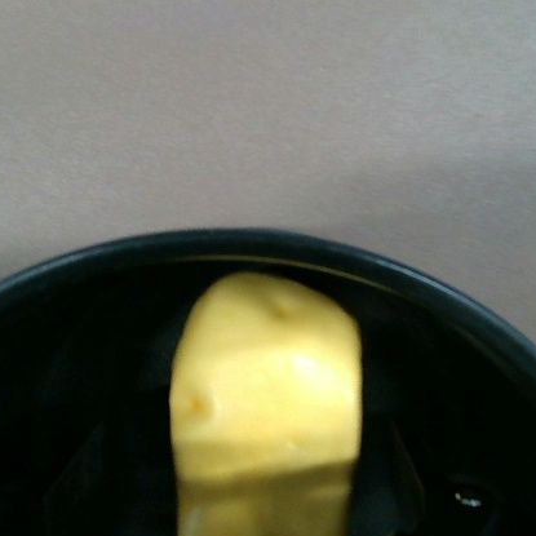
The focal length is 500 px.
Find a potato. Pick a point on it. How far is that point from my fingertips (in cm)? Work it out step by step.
Where the fingertips would meet: at (249, 429), depth ~ 16.4 cm
Potato: at (266, 388), depth ~ 12.2 cm
Forward = object depth - fingertip depth = 12.2 - 16.4 = -4.2 cm
Right of the fingertips ~ 0.7 cm
Down from the fingertips ~ -2.5 cm
Straight-line distance = sqrt(forward**2 + right**2 + down**2) = sqrt((-4.2)**2 + 0.7**2 + (-2.5)**2) = 4.9 cm
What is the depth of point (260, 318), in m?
0.126
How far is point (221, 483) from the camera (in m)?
0.123
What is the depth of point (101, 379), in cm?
16.2
